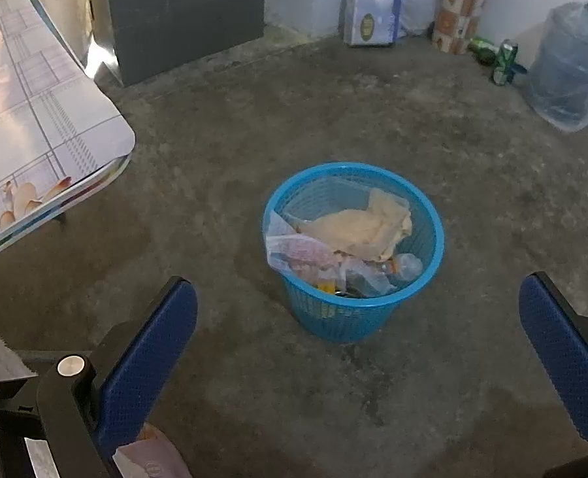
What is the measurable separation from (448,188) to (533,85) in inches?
26.45

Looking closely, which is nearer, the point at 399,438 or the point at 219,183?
the point at 399,438

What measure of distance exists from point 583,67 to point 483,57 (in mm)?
418

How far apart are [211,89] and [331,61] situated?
0.41 meters

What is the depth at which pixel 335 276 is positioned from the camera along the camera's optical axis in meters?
0.43

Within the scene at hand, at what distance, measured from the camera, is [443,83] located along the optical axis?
45.17 inches

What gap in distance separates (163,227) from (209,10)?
0.75 metres

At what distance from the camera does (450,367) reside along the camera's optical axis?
579mm

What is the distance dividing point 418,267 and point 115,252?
539mm

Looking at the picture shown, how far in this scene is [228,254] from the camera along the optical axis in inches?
28.11

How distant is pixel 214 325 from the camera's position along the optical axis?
2.049 ft

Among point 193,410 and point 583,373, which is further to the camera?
point 193,410

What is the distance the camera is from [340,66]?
3.839 feet

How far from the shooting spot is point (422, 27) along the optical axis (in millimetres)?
1351

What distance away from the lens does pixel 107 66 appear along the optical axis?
110.9 centimetres

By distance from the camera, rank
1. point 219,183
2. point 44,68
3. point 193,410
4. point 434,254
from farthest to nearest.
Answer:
1. point 219,183
2. point 193,410
3. point 434,254
4. point 44,68

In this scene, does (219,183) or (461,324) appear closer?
(461,324)

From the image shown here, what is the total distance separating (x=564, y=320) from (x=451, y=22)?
5.009 ft

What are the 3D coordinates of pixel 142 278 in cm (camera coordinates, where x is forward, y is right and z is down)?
(67.3, -26.6, 7.6)

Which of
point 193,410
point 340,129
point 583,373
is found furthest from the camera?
point 340,129

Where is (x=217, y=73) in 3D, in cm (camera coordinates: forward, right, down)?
(111.9, -24.2, -48.1)

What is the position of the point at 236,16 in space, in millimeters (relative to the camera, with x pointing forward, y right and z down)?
(1156, -209, -706)

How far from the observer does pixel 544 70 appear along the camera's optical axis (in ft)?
3.47
